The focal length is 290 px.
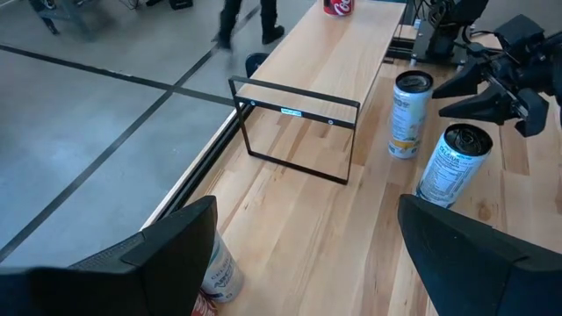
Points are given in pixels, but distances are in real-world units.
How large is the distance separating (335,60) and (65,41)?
134.49 inches

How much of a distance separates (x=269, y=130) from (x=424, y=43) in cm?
46.8

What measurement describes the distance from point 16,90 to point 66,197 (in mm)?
1464

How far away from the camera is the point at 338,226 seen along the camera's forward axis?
45.4cm

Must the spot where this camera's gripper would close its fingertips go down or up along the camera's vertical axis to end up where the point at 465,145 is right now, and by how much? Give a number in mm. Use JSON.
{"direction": "up", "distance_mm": 37}

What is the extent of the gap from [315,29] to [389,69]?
0.246 m

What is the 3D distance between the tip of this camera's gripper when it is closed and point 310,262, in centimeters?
34.1

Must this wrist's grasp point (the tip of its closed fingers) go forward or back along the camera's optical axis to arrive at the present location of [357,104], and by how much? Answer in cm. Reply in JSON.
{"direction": "forward", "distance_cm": 26.5}

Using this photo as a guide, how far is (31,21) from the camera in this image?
3203mm

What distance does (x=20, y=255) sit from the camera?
138.8 centimetres

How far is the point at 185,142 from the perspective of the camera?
1.793m

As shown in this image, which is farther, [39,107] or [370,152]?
[39,107]

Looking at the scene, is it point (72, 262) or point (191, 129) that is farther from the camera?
point (191, 129)

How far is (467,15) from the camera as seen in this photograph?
1.929 ft

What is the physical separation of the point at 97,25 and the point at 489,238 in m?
3.853

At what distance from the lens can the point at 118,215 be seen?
148.7 cm

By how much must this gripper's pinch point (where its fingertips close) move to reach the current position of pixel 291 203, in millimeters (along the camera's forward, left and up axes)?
(380, -5, -54)

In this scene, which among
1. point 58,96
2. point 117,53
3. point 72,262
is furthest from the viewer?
point 117,53

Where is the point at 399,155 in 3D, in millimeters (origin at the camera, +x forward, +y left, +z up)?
(525, -215, 9)

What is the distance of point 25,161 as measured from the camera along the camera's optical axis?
1804 mm

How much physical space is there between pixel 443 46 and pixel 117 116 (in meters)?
2.069

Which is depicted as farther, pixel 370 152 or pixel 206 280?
pixel 370 152

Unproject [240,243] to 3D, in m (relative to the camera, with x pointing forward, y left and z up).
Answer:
(0.450, 0.068, -0.132)

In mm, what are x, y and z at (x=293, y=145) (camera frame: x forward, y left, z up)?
(573, -21, 31)

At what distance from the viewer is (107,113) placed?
2047 millimetres

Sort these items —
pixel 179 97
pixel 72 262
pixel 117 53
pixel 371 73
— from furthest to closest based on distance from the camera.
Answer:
1. pixel 117 53
2. pixel 179 97
3. pixel 72 262
4. pixel 371 73

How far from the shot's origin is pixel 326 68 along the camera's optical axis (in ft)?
1.580
